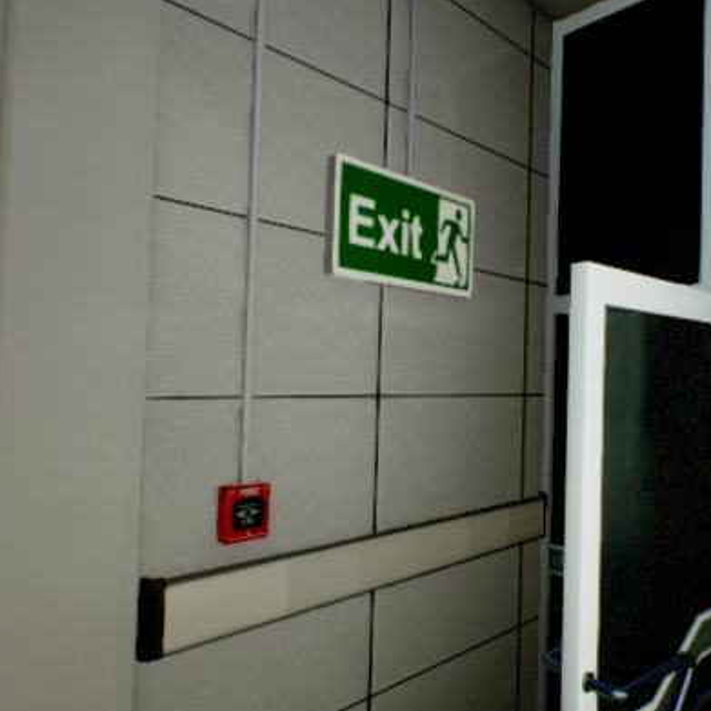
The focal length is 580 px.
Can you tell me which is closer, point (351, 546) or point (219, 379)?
point (219, 379)

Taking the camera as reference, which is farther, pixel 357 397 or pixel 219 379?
pixel 357 397

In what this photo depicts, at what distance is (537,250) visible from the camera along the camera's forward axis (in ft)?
8.10

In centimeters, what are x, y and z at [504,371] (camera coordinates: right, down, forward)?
(62, 7, 232)

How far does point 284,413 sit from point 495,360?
3.19 feet

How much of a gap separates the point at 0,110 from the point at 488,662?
2329mm

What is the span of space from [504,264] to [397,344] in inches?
26.8

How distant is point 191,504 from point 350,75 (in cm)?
135

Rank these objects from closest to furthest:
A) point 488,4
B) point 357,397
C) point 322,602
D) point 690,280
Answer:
point 322,602
point 357,397
point 690,280
point 488,4

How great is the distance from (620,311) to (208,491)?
1177 millimetres

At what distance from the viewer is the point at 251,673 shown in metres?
1.64

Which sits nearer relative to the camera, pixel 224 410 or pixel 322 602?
pixel 224 410

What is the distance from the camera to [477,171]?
222 cm

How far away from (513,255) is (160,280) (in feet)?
4.73

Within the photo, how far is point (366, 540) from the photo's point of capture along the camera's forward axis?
182cm

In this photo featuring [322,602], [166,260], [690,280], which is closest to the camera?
[166,260]

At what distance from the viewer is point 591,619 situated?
1.35 metres

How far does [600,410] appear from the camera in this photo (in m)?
1.37

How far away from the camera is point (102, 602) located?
1388 mm

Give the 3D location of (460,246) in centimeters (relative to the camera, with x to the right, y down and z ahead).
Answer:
(40, -40, 210)

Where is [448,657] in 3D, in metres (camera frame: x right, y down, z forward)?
(0.35, 1.12, 2.11)

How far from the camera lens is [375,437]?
6.27 ft

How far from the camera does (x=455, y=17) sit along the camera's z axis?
215cm
